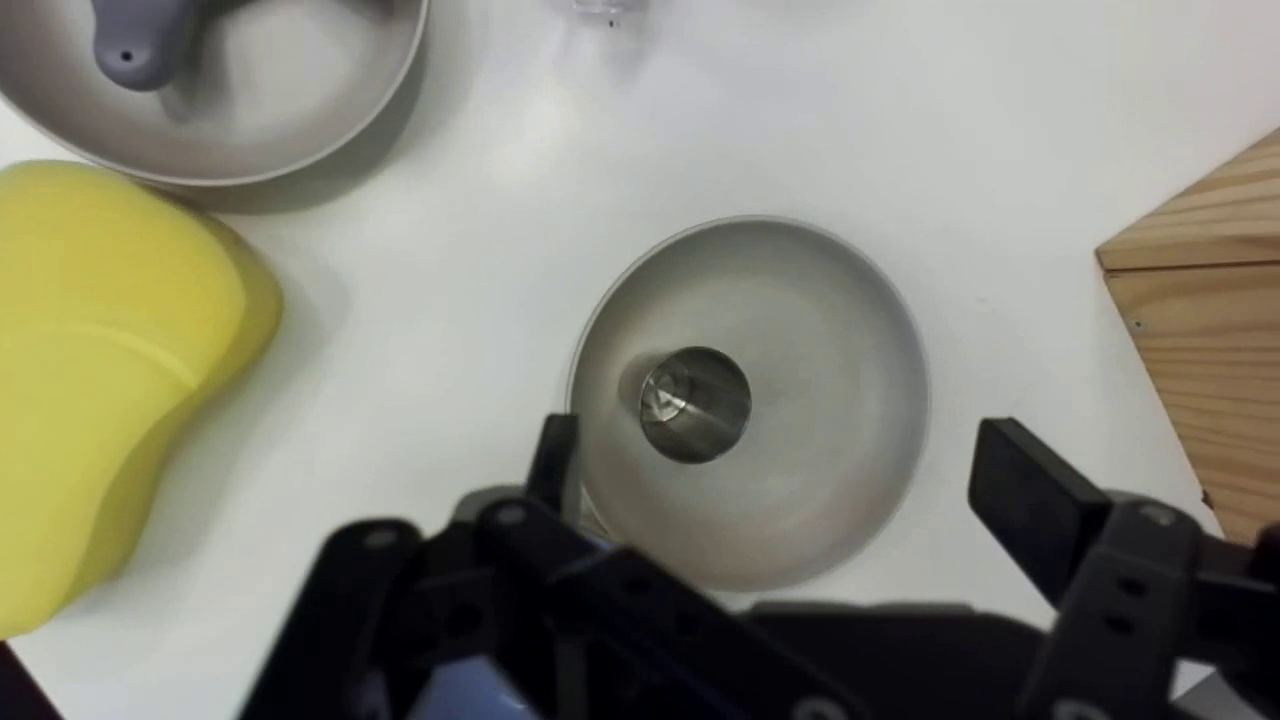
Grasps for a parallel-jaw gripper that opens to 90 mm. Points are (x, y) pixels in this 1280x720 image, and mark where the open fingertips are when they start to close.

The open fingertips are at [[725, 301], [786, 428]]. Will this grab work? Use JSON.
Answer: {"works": false, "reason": "slips"}

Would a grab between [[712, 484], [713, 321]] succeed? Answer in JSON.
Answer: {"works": true}

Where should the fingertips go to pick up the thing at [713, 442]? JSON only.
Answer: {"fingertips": [[617, 397], [757, 408]]}

